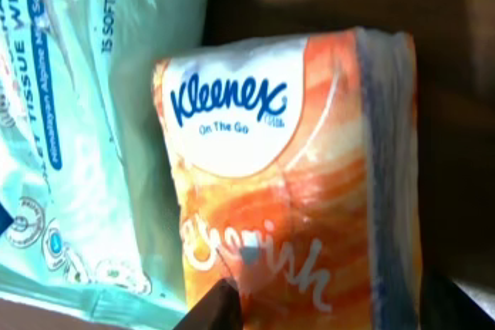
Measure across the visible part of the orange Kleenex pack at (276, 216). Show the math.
Actual size ~ 4.9 cm
Edges: (180, 219), (418, 212)
Size in pixels = sqrt((418 - 180)**2 + (219 - 212)**2) = 238 px
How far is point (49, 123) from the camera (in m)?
0.10
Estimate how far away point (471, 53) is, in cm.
9.1
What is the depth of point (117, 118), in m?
0.10
